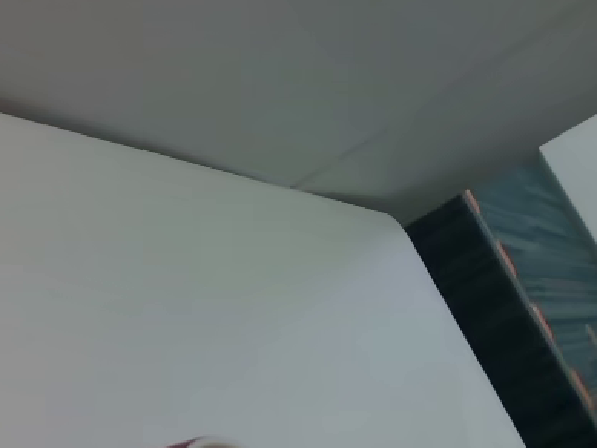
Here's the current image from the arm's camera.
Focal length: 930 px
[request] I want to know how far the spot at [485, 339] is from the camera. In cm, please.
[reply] I'd say 360.5 cm.
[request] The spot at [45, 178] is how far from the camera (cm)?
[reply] Depth: 44.2 cm.
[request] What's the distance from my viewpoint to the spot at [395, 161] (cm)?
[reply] That's 79.8 cm.
